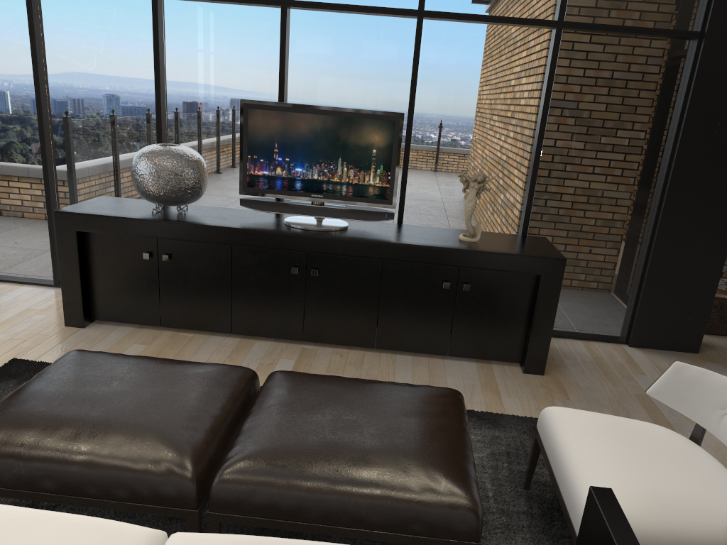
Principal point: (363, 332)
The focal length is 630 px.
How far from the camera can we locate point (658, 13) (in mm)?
3829

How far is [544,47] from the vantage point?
155 inches

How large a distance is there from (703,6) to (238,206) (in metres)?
3.20

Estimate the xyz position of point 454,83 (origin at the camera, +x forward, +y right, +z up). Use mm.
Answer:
(4054, 586, 1612)

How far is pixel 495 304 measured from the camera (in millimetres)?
3818

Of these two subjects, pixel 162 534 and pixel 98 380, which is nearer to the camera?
pixel 162 534

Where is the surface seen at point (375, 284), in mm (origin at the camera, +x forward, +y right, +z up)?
(3834, 72, 291)

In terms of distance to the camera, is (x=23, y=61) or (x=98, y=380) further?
(x=23, y=61)

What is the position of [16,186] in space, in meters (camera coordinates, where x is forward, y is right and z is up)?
(4.52, -2.50, 1.05)

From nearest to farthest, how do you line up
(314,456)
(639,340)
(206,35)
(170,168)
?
(314,456)
(170,168)
(206,35)
(639,340)

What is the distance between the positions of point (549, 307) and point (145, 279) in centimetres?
249

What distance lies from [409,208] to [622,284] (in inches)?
63.1

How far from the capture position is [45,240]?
183 inches

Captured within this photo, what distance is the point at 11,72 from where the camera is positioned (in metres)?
4.24

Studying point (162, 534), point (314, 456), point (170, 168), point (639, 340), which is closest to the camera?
point (162, 534)

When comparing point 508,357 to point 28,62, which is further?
point 28,62

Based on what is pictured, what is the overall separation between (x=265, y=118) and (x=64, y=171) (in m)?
1.69

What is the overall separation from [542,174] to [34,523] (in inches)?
145

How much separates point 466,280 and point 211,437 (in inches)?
85.0

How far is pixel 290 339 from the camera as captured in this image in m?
4.00

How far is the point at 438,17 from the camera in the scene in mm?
3883

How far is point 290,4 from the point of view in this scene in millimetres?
3921

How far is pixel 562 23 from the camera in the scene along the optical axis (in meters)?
3.84
